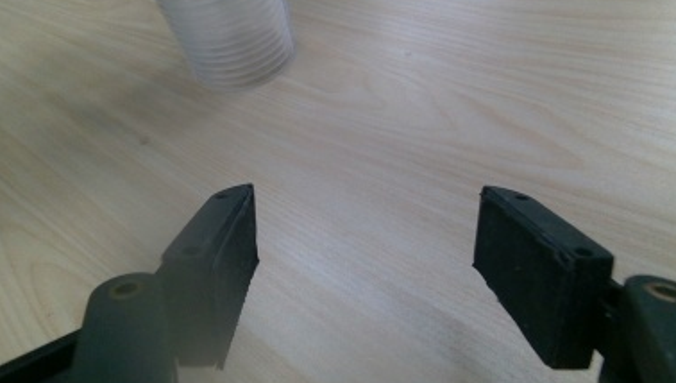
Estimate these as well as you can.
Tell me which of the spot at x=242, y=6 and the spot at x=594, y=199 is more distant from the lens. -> The spot at x=242, y=6
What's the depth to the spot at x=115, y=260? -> 175 mm
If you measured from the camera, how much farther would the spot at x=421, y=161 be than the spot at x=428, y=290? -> 36 mm
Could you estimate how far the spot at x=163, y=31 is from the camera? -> 296 mm
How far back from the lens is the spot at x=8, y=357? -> 154 mm
